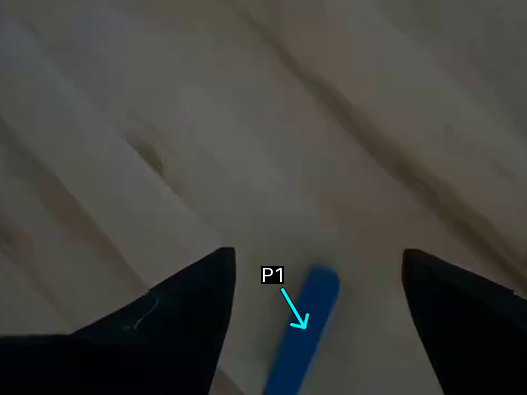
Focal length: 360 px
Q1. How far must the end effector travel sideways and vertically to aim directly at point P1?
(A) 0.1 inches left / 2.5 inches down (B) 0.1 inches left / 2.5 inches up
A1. A

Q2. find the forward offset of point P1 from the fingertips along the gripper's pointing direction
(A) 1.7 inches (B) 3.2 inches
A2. A

